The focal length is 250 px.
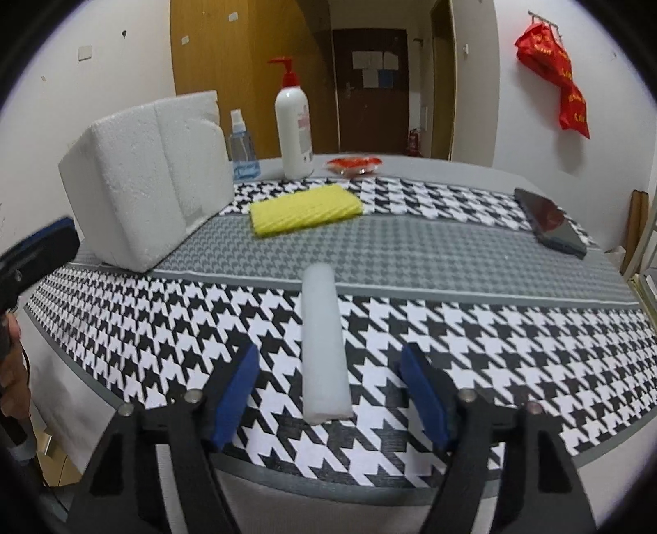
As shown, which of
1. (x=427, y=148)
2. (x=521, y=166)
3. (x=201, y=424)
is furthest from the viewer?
(x=427, y=148)

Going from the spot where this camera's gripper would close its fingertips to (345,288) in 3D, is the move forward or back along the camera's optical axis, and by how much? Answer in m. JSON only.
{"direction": "forward", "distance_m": 0.045}

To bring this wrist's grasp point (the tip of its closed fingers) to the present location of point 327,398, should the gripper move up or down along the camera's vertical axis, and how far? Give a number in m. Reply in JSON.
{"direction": "down", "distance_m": 0.018}

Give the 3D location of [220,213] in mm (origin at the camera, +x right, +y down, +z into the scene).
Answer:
(-141, -85, 296)

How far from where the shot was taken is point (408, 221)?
0.789 ft

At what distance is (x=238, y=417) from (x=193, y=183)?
256 millimetres

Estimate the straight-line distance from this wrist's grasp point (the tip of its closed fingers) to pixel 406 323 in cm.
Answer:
5.0

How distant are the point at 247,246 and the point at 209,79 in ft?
5.03

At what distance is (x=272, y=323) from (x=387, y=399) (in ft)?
0.27

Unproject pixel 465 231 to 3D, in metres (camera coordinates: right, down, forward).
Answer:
(0.137, -0.048, 0.224)

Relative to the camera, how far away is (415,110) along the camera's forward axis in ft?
9.39

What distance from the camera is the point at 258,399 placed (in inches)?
4.54

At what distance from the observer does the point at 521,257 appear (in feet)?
0.62

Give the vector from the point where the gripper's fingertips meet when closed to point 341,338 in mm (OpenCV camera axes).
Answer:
(5, -4, 7)

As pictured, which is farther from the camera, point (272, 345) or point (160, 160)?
point (160, 160)

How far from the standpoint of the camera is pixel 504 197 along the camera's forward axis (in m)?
0.30

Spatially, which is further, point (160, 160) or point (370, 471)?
point (160, 160)

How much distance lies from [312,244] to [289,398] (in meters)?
0.14

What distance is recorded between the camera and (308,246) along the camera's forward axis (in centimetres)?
21.6

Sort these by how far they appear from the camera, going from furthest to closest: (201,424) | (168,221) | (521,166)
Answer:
(521,166)
(168,221)
(201,424)

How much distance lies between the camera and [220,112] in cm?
116.0

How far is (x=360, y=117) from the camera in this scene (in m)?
3.12

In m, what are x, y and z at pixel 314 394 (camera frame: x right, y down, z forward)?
(-0.007, 0.053, 0.108)

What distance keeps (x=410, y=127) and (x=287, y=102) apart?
3.63 metres

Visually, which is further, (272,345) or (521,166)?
(521,166)

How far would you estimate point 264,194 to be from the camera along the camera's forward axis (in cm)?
32.8

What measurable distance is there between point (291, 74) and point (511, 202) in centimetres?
37.1
